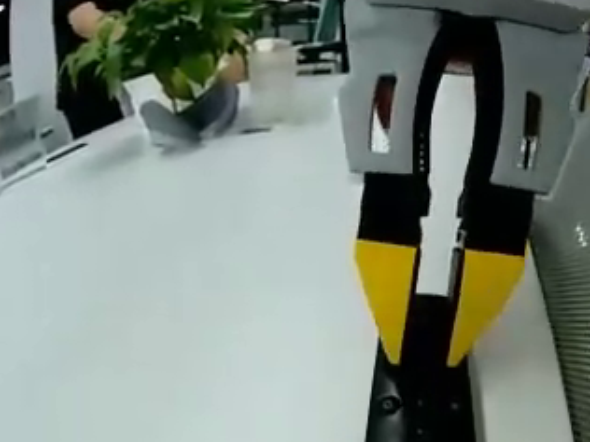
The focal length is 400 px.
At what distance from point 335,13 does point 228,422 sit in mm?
1855

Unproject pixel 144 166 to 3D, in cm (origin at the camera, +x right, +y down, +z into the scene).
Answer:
(-22.7, -8.2, 55.4)

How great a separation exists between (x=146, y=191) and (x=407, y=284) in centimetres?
39.0

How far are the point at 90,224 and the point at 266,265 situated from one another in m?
0.24

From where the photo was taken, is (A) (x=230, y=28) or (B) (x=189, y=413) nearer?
(B) (x=189, y=413)

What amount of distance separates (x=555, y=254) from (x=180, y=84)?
0.63 meters

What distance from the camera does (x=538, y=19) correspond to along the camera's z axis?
9.4 cm

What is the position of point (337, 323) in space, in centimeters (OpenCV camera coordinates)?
(2.0, 5.1, 19.4)

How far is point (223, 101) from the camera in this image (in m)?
0.64

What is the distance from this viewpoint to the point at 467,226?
120mm

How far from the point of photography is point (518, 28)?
0.10 metres

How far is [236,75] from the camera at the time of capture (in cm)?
70.0

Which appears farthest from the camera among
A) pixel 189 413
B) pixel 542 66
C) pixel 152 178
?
pixel 152 178

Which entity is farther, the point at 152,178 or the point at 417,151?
the point at 152,178

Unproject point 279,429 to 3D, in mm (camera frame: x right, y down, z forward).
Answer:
(-11, 81, 142)

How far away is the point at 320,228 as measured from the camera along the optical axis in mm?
292

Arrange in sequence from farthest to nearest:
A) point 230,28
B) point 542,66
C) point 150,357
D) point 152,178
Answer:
point 230,28 → point 152,178 → point 150,357 → point 542,66

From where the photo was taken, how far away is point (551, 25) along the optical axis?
3.73 inches

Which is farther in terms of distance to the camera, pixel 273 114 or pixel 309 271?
pixel 273 114

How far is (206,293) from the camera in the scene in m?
0.24

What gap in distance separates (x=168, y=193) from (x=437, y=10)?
36.4 cm

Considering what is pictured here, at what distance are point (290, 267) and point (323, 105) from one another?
24.20 inches

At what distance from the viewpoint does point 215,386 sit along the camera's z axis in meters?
0.17
